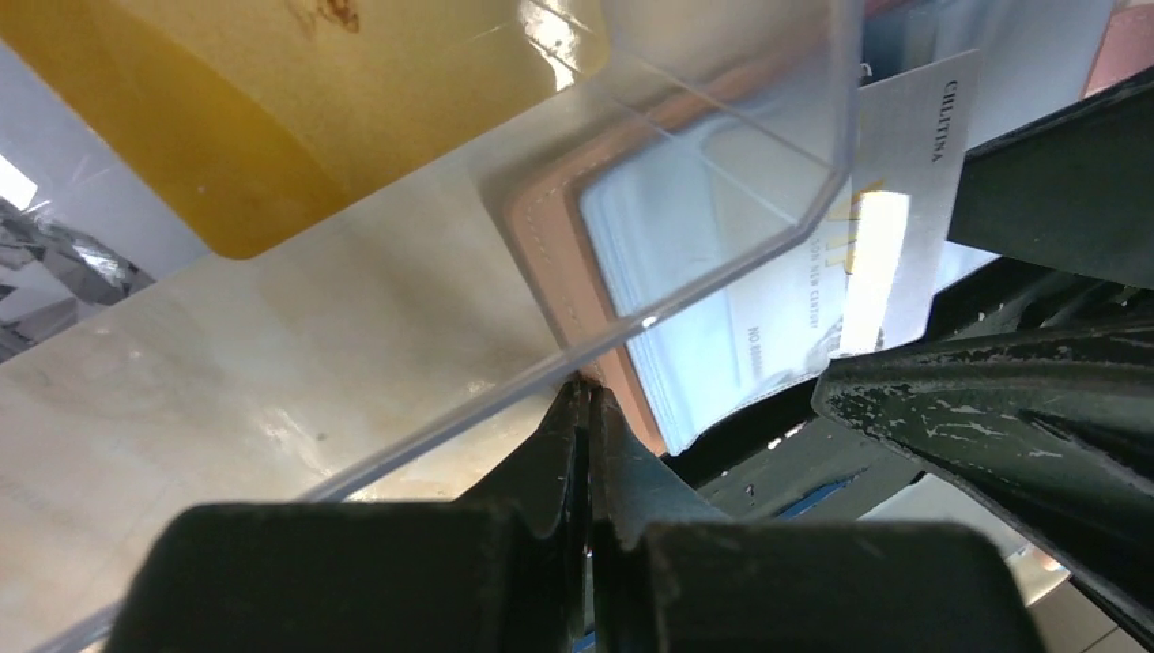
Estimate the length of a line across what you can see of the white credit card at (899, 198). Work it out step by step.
True span: about 8.9 cm
Edges: (770, 391), (976, 85)
Apparent span = sqrt((976 - 770)^2 + (391 - 85)^2) = 369 px
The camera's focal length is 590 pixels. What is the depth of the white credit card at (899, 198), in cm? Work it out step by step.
Depth = focal length * true span / apparent span = 590 * 8.9 / 369 = 14.2 cm
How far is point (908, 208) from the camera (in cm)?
14.0
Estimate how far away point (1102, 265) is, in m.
0.128
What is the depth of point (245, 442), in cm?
11.8
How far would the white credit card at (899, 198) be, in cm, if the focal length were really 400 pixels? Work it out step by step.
Depth = focal length * true span / apparent span = 400 * 8.9 / 369 = 9.6 cm
